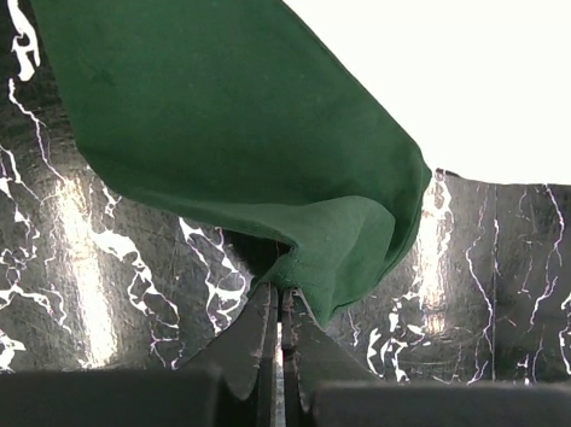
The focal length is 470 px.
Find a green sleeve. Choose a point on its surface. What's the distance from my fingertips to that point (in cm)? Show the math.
Where the fingertips would meet: at (281, 299), depth ≈ 14.9 cm
Green sleeve: at (215, 89), depth ≈ 27.7 cm
Forward = object depth - fingertip depth = 27.7 - 14.9 = 12.8 cm
Right of the fingertips ≈ -4.1 cm
Down from the fingertips ≈ -10.7 cm
Total distance = sqrt(forward^2 + right^2 + down^2) = sqrt(12.8^2 + (-4.1)^2 + (-10.7)^2) = 17.2 cm
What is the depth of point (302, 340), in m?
0.098
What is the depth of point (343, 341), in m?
0.340
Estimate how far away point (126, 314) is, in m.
0.300
